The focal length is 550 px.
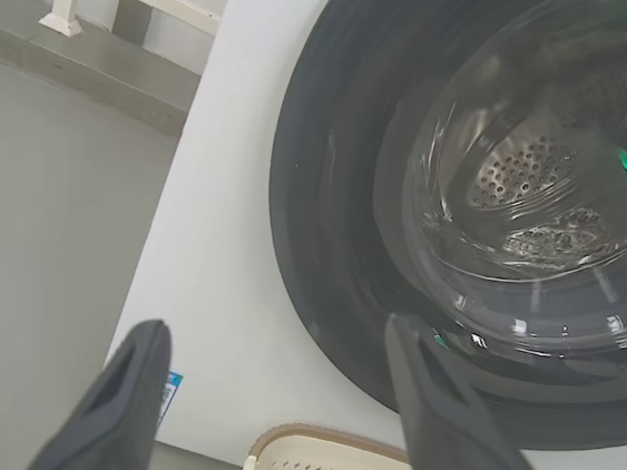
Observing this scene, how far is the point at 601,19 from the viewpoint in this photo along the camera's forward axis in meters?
0.36

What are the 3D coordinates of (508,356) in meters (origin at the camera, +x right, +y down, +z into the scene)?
(0.165, 0.103, 0.472)

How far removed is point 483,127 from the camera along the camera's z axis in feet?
1.38

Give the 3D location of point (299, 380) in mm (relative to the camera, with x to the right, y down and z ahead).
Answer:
(-14, 135, 511)

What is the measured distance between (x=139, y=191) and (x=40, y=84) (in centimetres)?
30.9

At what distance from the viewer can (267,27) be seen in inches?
13.51

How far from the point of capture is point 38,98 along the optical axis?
95.8 centimetres

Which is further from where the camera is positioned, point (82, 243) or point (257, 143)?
point (82, 243)

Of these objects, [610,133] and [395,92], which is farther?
[610,133]

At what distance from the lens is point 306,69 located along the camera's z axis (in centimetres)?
33.2

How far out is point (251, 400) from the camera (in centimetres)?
52.8

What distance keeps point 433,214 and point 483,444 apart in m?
0.39

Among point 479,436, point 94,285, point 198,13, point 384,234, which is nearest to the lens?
point 479,436

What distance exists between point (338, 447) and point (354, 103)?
35.6cm

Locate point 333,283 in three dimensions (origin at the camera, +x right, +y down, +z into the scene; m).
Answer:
(0.015, 0.037, 0.419)

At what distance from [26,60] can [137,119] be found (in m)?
0.22

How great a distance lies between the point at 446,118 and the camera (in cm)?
39.4

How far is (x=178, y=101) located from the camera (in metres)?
0.93

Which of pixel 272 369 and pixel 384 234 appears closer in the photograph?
pixel 384 234

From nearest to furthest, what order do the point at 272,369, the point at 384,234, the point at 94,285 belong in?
the point at 384,234
the point at 272,369
the point at 94,285

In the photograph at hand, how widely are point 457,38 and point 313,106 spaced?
0.10 metres

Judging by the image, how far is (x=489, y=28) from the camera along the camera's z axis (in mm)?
342

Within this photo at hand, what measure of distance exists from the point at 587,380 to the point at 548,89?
0.816ft
